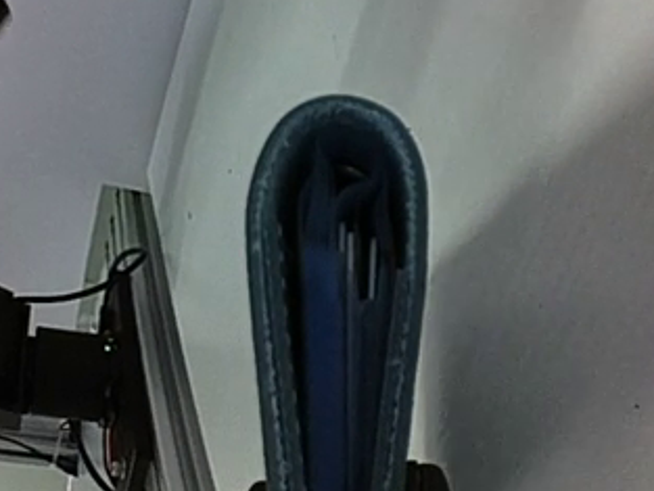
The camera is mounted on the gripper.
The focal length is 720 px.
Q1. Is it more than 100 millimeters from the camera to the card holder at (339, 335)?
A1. No.

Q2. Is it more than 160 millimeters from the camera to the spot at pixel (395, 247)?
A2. No.

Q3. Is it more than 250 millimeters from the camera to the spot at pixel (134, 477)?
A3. Yes.

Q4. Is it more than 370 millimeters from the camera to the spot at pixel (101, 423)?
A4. Yes.

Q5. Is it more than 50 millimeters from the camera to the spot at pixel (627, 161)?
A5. Yes.

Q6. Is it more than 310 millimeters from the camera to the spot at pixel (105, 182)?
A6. Yes.

